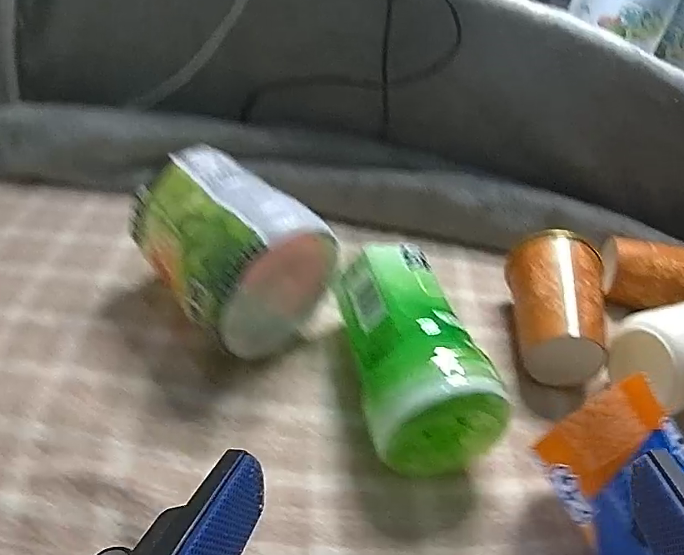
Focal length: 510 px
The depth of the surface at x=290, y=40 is 0.37 m.
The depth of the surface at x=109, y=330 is 0.27 m.
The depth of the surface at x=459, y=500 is 0.23 m.
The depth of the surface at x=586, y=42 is 0.35 m.
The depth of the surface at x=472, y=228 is 0.40 m.
